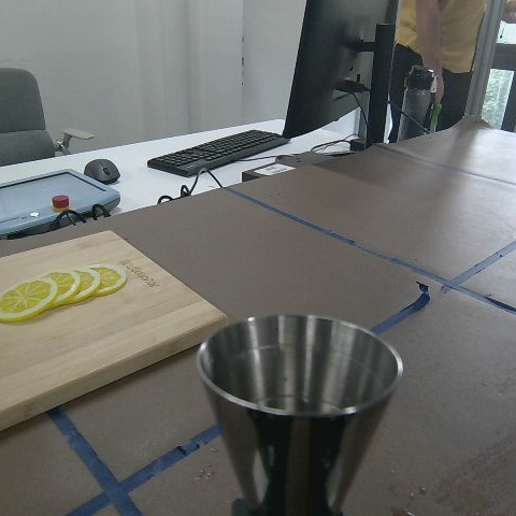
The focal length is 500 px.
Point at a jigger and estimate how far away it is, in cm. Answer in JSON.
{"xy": [299, 386], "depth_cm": 14.4}
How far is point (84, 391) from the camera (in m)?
0.375
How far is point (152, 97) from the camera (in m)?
2.801
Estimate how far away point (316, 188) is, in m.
0.812
